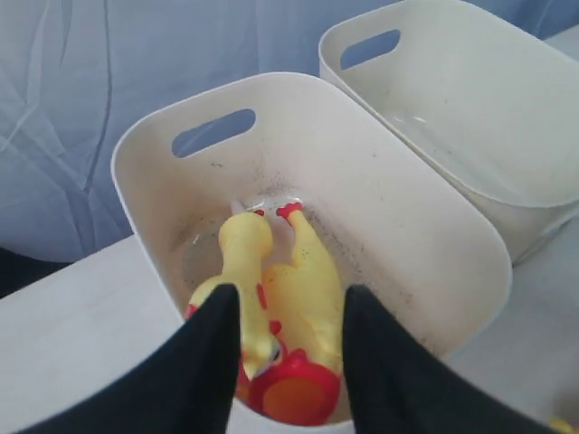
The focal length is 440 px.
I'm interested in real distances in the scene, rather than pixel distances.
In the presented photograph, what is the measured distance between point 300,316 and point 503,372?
19.8 centimetres

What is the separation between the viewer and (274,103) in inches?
15.15

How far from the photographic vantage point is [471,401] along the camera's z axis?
0.221 feet

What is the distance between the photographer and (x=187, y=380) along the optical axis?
2.90 inches

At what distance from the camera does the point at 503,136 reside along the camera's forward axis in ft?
1.512

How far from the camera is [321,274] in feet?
1.001

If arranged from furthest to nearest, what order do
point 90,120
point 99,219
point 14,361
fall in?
1. point 99,219
2. point 90,120
3. point 14,361

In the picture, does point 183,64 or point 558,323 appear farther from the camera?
point 183,64

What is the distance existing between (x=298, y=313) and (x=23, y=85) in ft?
1.183

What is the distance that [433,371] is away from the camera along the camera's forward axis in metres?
0.077

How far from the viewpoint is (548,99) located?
40.4 centimetres

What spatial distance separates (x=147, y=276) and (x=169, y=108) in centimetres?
16.1

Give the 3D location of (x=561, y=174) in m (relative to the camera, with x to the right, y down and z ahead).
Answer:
(0.253, -0.020, 0.417)

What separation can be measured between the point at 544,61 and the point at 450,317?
0.243 metres

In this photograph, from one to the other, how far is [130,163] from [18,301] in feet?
0.601

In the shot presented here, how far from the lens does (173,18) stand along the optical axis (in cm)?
46.6

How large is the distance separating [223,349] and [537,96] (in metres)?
0.413

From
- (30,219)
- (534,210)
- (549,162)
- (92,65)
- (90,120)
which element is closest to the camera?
(534,210)

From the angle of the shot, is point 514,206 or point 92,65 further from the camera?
point 92,65

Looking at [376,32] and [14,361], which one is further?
[376,32]

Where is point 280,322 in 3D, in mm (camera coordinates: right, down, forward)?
(-5, 72, 256)

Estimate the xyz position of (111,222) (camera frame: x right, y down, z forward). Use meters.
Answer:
(-0.249, 0.037, 0.631)

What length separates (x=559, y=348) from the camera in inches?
14.52
